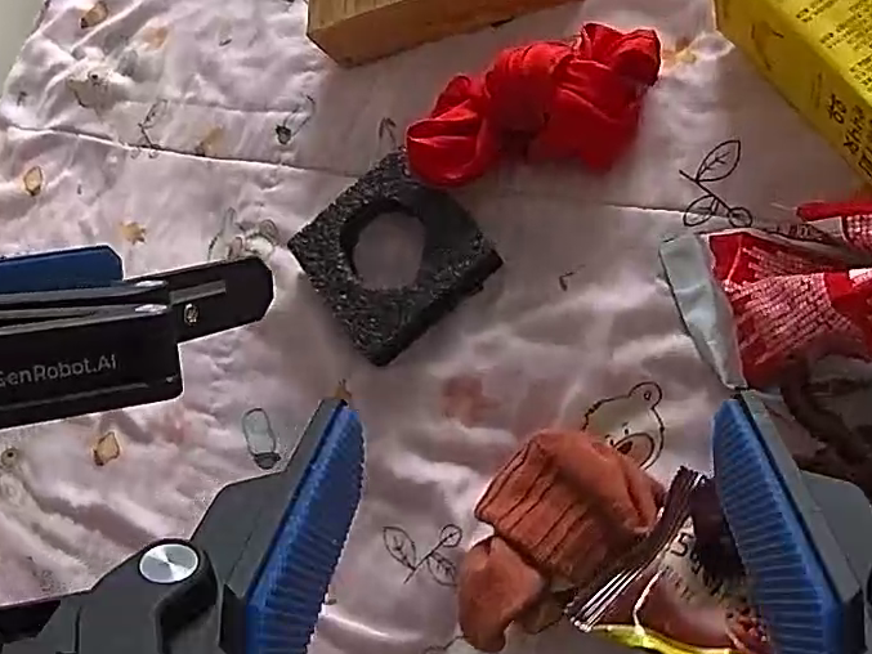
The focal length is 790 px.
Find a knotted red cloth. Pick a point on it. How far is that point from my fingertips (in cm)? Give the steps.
Where the fingertips would meet: pixel (536, 431), depth ≈ 12.9 cm
Knotted red cloth: pixel (551, 101), depth ≈ 29.4 cm
Forward = object depth − fingertip depth = 29.4 − 12.9 = 16.5 cm
Right of the fingertips ≈ 0.7 cm
Down from the fingertips ≈ -7.9 cm
Straight-line distance = √(forward² + right² + down²) = √(16.5² + 0.7² + (-7.9)²) = 18.3 cm
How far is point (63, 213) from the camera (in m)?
0.422
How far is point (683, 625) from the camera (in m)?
0.210
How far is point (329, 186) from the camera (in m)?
0.358
